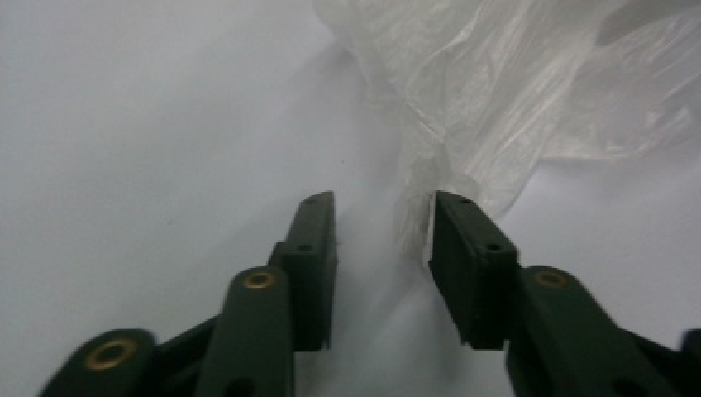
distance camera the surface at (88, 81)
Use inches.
5.5in
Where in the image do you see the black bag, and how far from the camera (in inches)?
I don't see a black bag.
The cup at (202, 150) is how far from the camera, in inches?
This photo doesn't show any cup.
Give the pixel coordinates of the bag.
(511, 91)
